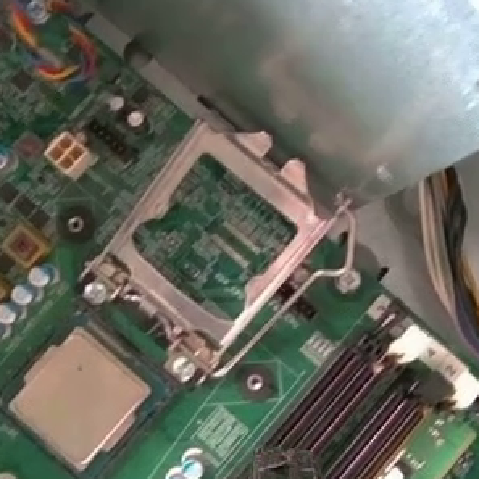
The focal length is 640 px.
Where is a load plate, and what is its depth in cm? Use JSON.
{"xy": [202, 234], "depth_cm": 20.6}
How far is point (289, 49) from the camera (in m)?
0.119
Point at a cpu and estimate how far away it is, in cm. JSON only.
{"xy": [79, 397], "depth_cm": 19.3}
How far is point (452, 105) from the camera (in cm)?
9.0
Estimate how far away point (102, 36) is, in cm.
21.9
